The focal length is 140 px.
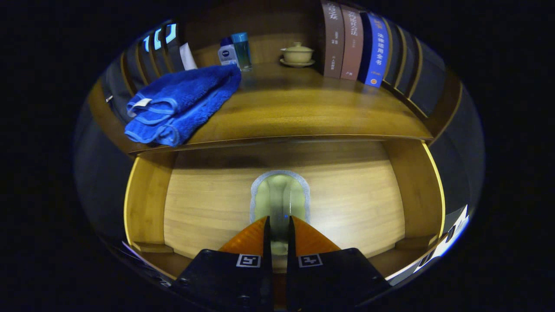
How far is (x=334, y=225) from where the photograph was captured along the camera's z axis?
19.2cm

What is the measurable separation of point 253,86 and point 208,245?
0.324 m

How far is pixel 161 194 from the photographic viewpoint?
8.49 inches

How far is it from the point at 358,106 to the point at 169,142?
24.2 cm

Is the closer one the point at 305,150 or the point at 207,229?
the point at 207,229

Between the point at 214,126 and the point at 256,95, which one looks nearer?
the point at 214,126

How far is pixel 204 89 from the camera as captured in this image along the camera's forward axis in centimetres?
14.4

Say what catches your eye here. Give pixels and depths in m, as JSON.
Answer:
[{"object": "countertop", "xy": [312, 108], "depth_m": 0.160}, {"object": "open drawer", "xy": [347, 195], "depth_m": 0.217}, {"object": "blue towel", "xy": [182, 102], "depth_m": 0.121}]

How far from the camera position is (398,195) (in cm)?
20.1

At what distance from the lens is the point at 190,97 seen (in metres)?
0.129

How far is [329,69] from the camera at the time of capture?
207 millimetres

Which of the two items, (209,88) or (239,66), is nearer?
(209,88)

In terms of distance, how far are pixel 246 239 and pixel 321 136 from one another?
4.90 inches

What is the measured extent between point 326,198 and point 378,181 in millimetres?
116

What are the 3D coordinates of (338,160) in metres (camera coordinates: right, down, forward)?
(0.109, -0.002, 0.252)

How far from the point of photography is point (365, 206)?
0.203 m

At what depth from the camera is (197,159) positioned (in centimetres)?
27.2

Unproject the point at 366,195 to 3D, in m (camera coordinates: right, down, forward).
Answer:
(0.152, 0.069, 0.212)
